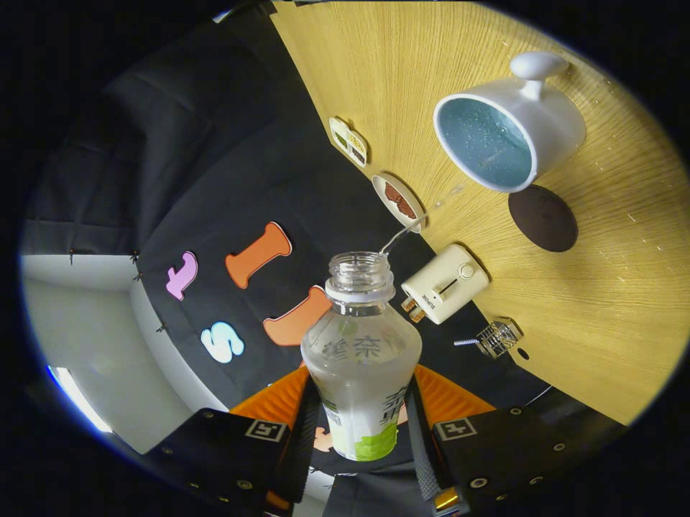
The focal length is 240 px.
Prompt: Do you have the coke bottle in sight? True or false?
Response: False

Prompt: Which one is farther, camera-wise: the spot at (384, 289) or the spot at (298, 116)?
Response: The spot at (298, 116)

Prompt: Is the spot at (502, 326) nearer the camera than the spot at (383, 119) is? True or false?
Response: False

Prompt: In terms of distance to the camera, which is greater: the bottle at pixel (363, 358) or the spot at (547, 317)?
Response: The spot at (547, 317)

